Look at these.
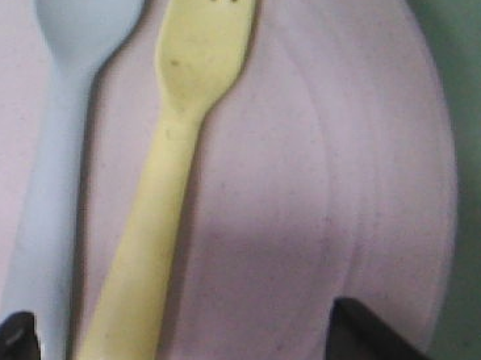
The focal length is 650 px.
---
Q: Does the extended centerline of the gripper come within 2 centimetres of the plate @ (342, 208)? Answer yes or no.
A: No
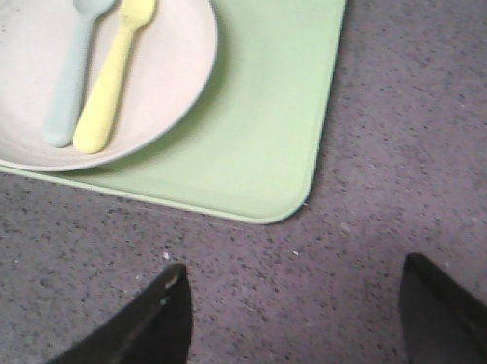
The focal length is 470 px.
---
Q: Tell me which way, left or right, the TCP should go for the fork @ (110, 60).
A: Left
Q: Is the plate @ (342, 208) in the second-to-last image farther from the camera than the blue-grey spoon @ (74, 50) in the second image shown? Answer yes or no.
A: No
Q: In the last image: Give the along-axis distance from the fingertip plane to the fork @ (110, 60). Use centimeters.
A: 25.4 centimetres
